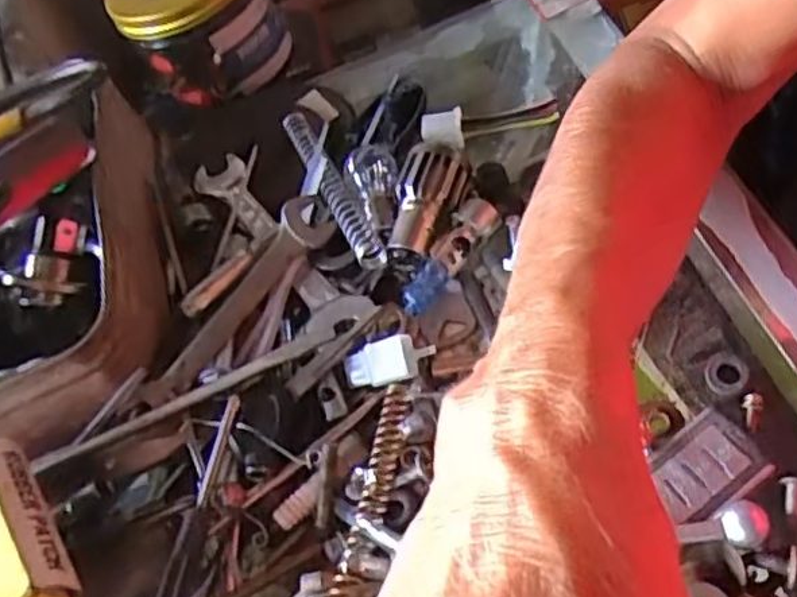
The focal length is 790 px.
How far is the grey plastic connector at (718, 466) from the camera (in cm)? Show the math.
Edge pixels: (664, 507), (751, 438)
Actual size ~ 3.8 cm
Apparent size = sqrt((751 - 664)**2 + (507 - 438)**2) = 111 px
Depth = focal length * actual size / apparent size = 790 * 3.8 / 111 = 27.0 cm
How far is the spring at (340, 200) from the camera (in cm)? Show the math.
Edge pixels: (291, 112), (380, 269)
Actual size ~ 8.5 cm
Apparent size = sqrt((380 - 291)**2 + (269 - 112)**2) = 180 px
Depth = focal length * actual size / apparent size = 790 * 8.5 / 180 = 37.3 cm
